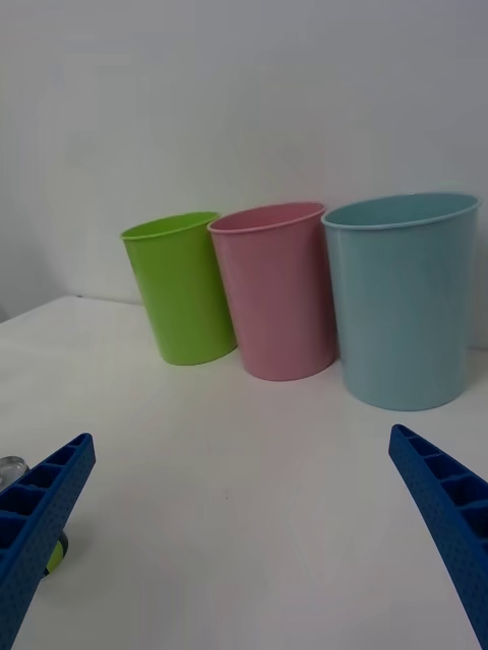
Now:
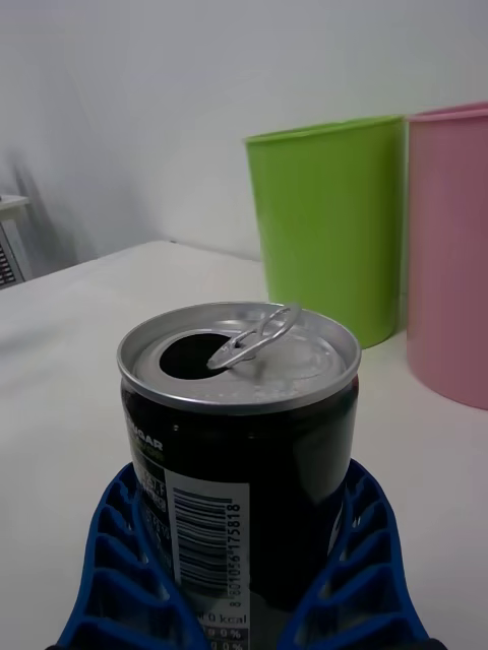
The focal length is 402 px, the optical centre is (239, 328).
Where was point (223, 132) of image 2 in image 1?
[110, 213]
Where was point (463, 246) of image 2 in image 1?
[244, 294]
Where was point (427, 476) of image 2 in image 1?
[241, 420]
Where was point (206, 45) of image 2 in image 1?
[90, 153]
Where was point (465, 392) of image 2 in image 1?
[266, 374]
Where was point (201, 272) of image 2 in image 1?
[105, 319]
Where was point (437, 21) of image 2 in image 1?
[231, 159]
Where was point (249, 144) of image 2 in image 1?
[124, 240]
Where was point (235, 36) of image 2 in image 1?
[110, 150]
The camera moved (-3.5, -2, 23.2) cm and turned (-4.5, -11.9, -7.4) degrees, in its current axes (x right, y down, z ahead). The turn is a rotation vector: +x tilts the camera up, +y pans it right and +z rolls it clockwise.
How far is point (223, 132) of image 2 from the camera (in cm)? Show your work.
Match in image 1: (110, 213)
Lens distortion: small
With the camera's turn undone = (110, 213) rotated by (4.5, 11.9, 7.4) degrees = (213, 173)
Parallax in y = 173 - 132 = 41 px
Pixels from centre = 173 - 328 = -155 px
Depth = (focal length * move down - pixels from centre * move ahead) / parallax = (402 * (-2) - (-155) * 23.2) / 41 = (-804 - (-3596)) / 41 = 2792 / 41 = 68.1 cm
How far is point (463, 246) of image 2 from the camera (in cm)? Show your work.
Match in image 1: (244, 294)
Lens distortion: small
With the camera's turn undone = (244, 294) rotated by (4.5, 11.9, 7.4) degrees = (336, 267)
Parallax in x = 336 - 463 = -127 px
Pixels from centre = 336 - 239 = 97 px
Depth = (focal length * move right - pixels from centre * move ahead) / parallax = (402 * (-3.5) - 97 * 23.2) / (-127) = (-1407 - 2250.4) / (-127) = -3657.4 / (-127) = 28.8 cm
